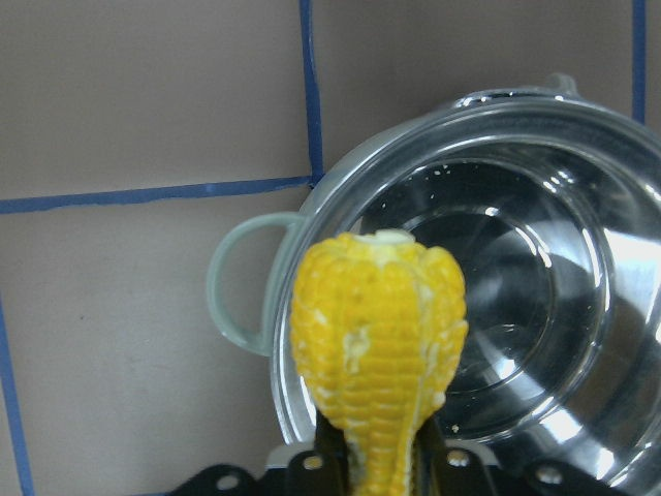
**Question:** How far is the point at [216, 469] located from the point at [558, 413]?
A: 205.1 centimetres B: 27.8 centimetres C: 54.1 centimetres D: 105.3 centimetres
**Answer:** B

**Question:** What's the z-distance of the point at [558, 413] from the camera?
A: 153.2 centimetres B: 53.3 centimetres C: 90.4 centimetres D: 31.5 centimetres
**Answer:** D

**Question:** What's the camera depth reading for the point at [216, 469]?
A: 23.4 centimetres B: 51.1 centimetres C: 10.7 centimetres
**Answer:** C

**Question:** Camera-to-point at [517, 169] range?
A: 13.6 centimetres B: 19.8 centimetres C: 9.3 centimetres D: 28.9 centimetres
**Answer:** D

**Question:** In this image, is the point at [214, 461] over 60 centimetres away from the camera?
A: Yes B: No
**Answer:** B

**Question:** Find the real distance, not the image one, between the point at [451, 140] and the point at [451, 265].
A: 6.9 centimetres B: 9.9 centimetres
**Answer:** B

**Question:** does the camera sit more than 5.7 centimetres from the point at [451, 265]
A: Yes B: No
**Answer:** A

